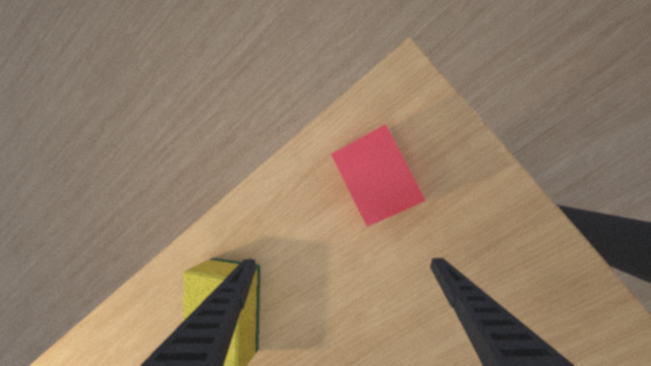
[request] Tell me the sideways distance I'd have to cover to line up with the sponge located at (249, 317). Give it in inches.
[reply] 3.1 in to the left
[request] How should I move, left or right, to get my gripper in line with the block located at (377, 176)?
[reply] Right
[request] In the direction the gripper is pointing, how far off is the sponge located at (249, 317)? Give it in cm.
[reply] 6.6 cm
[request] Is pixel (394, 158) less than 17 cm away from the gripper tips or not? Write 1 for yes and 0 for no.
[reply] 1
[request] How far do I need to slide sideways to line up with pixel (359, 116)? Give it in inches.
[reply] 0.9 in to the right
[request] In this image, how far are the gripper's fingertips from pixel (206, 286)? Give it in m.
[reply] 0.161 m
